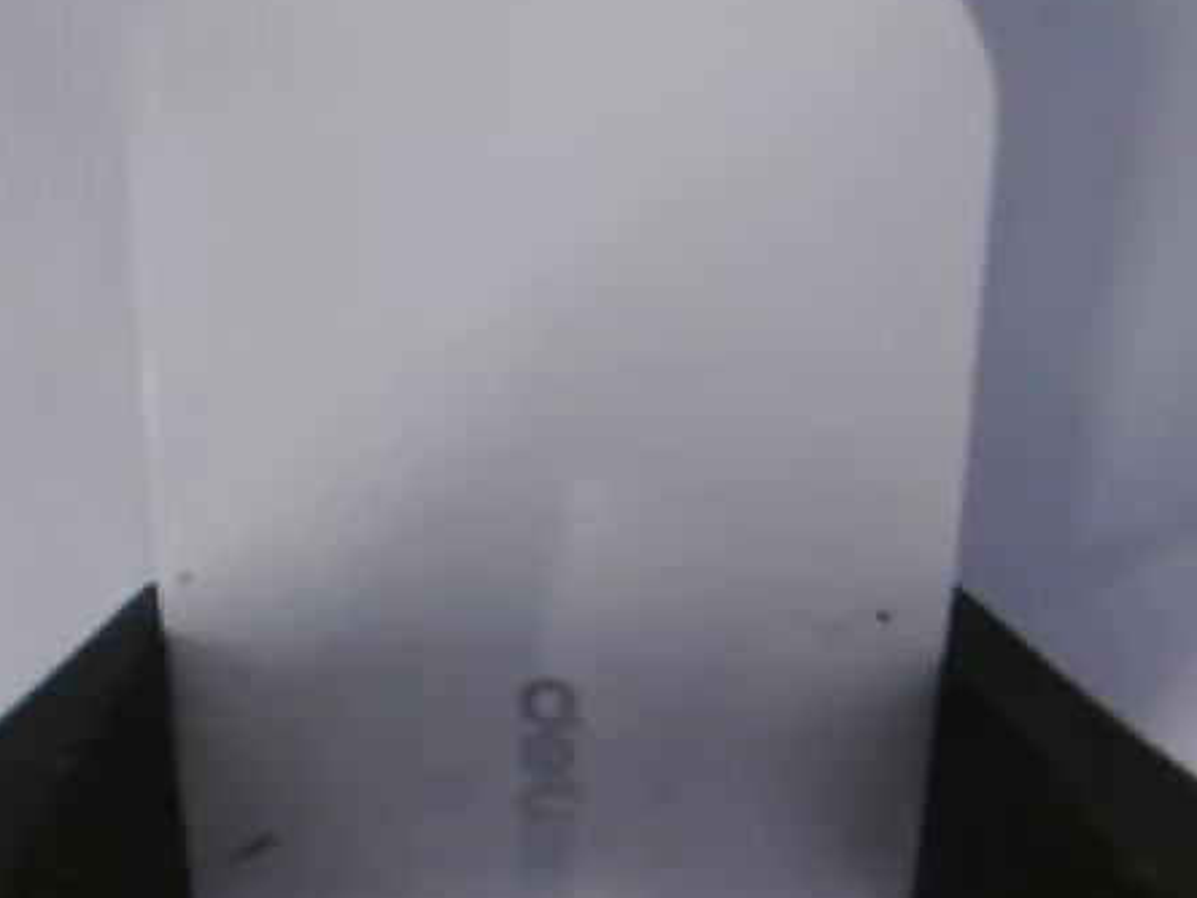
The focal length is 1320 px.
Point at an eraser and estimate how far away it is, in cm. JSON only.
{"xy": [554, 467], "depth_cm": 9.8}
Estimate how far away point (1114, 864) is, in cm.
7.5
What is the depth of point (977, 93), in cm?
9.0
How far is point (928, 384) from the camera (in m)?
0.096
